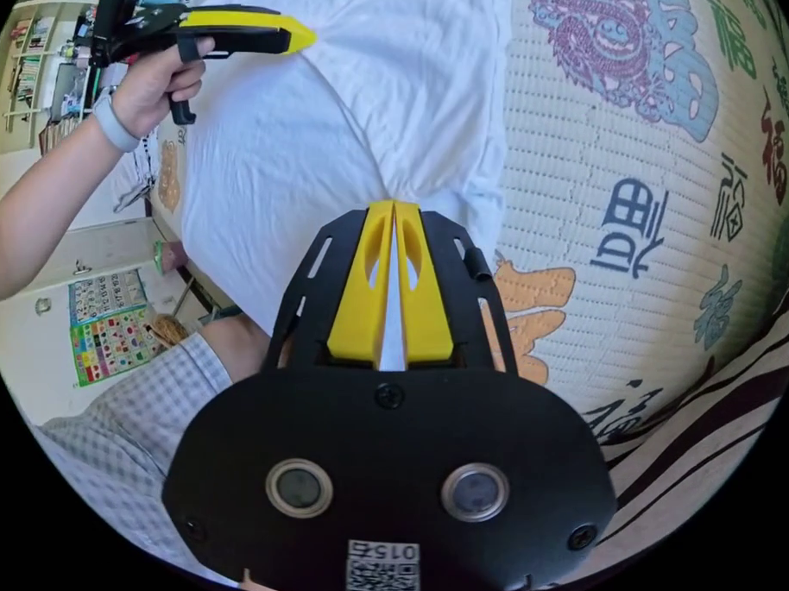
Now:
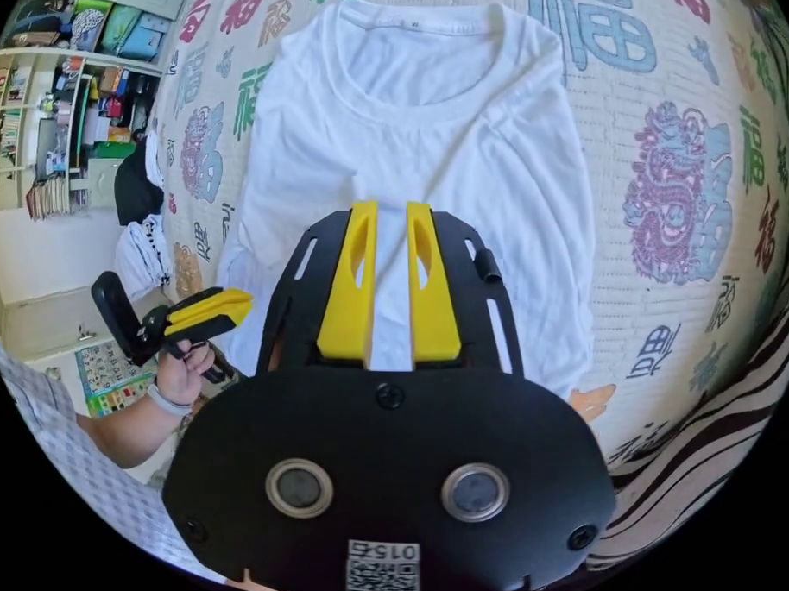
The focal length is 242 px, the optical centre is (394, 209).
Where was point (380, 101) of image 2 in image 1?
out of view
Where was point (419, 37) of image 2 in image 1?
out of view
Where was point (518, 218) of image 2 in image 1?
[409, 21]
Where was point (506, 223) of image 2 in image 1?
[398, 26]
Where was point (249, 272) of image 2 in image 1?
[206, 136]
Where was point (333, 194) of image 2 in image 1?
hidden
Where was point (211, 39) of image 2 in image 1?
out of view
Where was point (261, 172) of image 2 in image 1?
hidden
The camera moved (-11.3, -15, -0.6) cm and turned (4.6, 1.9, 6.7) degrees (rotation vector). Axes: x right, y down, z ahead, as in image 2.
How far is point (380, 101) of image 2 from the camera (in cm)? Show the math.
Match in image 1: out of view, so can't triangulate
Depth ≈ 21.6 cm
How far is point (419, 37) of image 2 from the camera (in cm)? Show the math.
Match in image 1: out of view, so can't triangulate
Depth ≈ 18.9 cm
